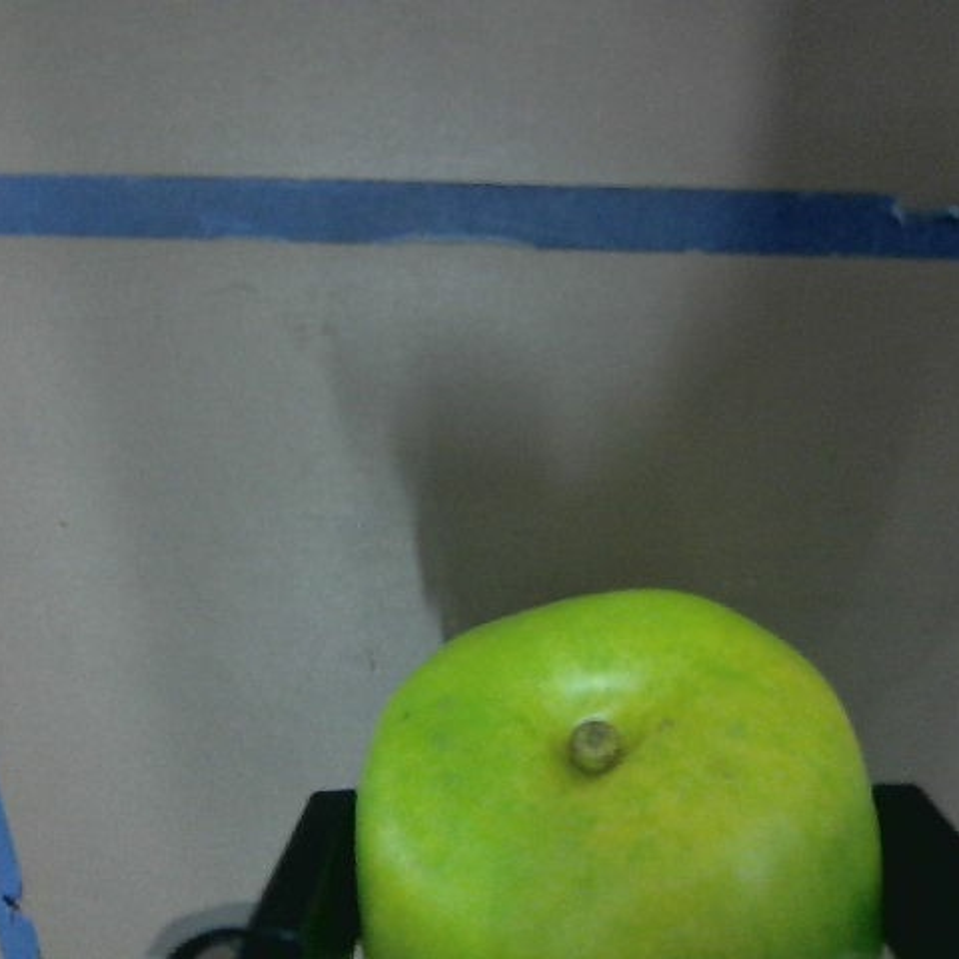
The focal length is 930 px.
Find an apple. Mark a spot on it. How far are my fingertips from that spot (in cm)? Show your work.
Where the fingertips would meet: pixel (610, 815), depth ≈ 16.0 cm
Apple: pixel (610, 774), depth ≈ 12.5 cm
Ahead = object depth − fingertip depth = 12.5 − 16.0 = -3.5 cm
Right of the fingertips ≈ -0.3 cm
Down from the fingertips ≈ -1.8 cm
Straight-line distance = √(ahead² + right² + down²) = √((-3.5)² + (-0.3)² + (-1.8)²) = 3.9 cm
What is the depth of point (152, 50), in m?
0.14
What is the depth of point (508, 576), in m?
0.17
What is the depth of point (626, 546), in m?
0.17
